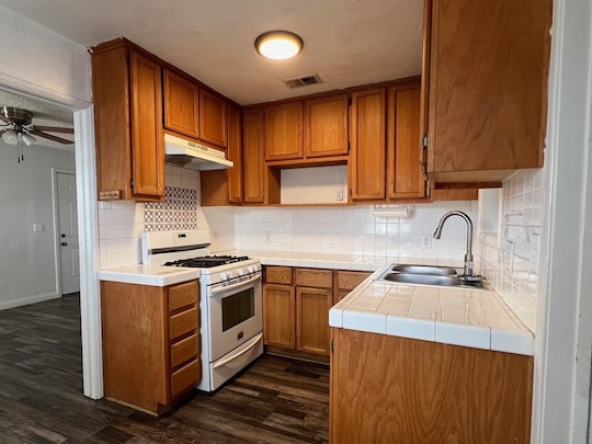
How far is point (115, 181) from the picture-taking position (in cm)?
203

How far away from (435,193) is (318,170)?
1133mm

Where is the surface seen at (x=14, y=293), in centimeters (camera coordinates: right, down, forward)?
(-397, 101, 420)

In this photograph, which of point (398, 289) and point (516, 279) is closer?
point (516, 279)

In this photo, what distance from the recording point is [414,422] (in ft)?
3.51

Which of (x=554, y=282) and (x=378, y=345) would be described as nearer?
(x=554, y=282)

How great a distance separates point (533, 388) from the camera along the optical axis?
0.96 meters

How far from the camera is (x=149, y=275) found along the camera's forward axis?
1.92 metres

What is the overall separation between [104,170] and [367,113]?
82.4 inches

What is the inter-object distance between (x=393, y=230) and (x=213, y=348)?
6.11 feet

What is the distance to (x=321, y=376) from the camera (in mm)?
2471

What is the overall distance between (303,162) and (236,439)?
87.6 inches

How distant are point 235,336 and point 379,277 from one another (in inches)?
48.8

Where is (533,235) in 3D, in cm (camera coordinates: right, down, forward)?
(76, 4, 103)

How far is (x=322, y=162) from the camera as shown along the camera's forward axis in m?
2.94

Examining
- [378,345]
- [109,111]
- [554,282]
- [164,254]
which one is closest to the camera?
[554,282]

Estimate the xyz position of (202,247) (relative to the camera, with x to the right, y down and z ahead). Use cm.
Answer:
(-91, 25, 297)

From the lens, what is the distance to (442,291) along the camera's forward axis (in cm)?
154

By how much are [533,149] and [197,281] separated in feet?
6.43

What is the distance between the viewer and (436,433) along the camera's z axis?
1.05 meters

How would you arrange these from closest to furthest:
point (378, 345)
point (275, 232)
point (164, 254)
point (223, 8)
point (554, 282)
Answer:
point (554, 282) → point (378, 345) → point (223, 8) → point (164, 254) → point (275, 232)

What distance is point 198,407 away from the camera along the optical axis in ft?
6.61

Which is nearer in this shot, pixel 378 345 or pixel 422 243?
pixel 378 345
